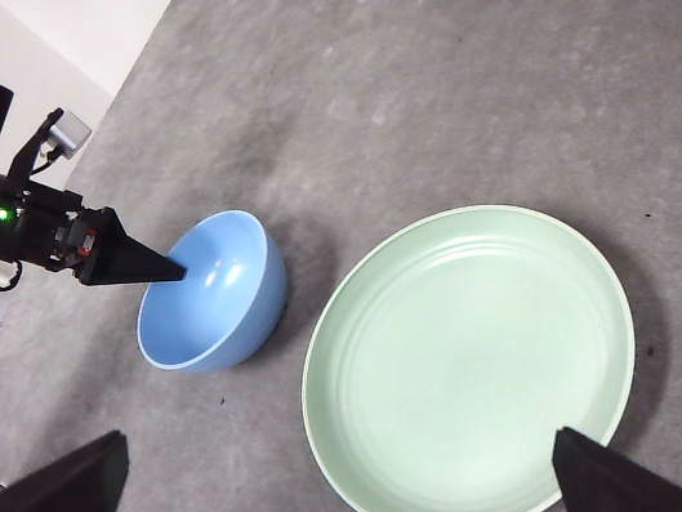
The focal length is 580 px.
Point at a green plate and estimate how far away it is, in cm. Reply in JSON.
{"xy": [471, 368], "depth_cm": 34.2}
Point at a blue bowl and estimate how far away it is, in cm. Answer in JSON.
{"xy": [221, 303], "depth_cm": 48.9}
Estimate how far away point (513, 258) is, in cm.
35.4
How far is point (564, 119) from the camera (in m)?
0.39
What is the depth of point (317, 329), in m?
0.39
